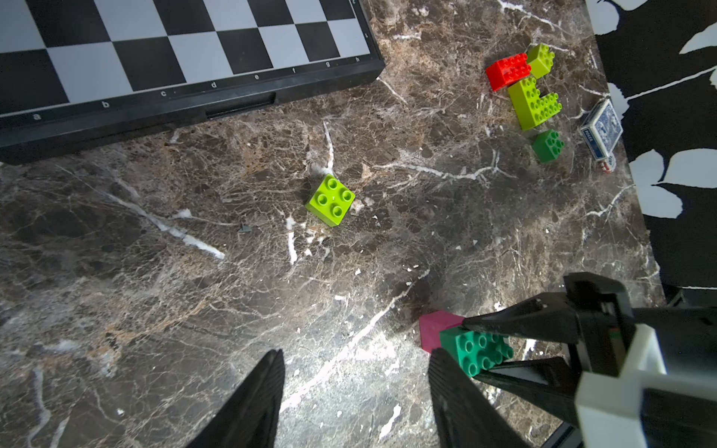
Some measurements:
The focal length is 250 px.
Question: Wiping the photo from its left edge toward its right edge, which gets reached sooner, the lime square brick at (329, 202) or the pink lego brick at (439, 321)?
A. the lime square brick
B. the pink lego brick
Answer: A.

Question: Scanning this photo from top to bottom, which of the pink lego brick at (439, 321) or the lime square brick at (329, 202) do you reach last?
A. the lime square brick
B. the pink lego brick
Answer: B.

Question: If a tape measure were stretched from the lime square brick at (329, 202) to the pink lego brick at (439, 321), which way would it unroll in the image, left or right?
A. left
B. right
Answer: B.

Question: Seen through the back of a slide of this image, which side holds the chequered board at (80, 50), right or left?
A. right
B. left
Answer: A.

